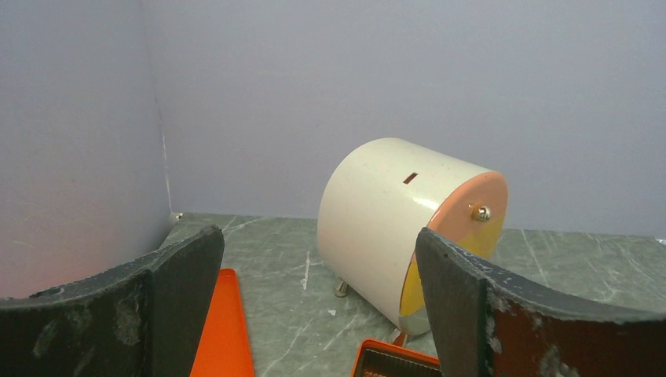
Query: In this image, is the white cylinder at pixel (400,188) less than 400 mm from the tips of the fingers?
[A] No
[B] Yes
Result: B
